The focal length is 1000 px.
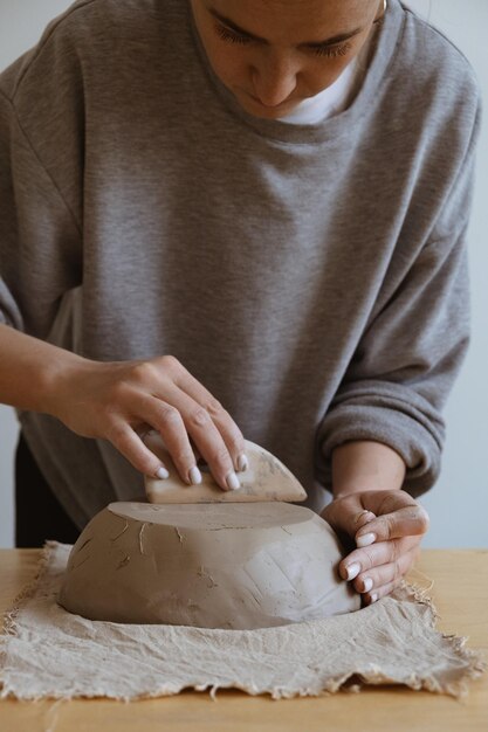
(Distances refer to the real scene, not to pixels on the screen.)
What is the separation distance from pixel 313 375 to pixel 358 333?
9 centimetres

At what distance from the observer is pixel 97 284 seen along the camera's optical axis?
1322 millimetres

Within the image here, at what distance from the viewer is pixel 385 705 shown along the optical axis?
0.83 meters

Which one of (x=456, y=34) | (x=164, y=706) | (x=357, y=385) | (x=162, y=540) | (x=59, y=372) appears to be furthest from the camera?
(x=456, y=34)

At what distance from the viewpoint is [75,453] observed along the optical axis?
1484 mm

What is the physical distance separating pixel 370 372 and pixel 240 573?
517mm

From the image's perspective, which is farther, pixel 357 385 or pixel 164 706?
pixel 357 385

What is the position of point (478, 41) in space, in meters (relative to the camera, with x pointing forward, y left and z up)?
(2.11, -0.50, 0.69)

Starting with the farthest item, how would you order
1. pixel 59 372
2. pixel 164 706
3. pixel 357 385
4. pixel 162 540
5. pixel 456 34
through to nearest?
pixel 456 34
pixel 357 385
pixel 59 372
pixel 162 540
pixel 164 706

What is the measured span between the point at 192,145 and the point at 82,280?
0.83 ft

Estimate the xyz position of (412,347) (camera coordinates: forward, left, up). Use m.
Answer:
(1.37, -0.23, 0.03)

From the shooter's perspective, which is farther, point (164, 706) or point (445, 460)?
point (445, 460)

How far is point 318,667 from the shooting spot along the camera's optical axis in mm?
874

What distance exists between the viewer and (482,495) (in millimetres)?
2273

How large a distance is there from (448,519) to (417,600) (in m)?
1.26

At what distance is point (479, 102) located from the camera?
4.48ft

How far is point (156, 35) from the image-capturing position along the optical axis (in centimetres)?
129

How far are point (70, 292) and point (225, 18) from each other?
0.58 metres

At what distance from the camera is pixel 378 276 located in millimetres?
1335

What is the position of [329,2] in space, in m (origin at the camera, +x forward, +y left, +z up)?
(0.96, -0.08, 0.35)

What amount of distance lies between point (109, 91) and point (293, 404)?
49cm

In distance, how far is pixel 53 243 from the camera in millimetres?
1341

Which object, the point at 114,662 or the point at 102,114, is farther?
the point at 102,114
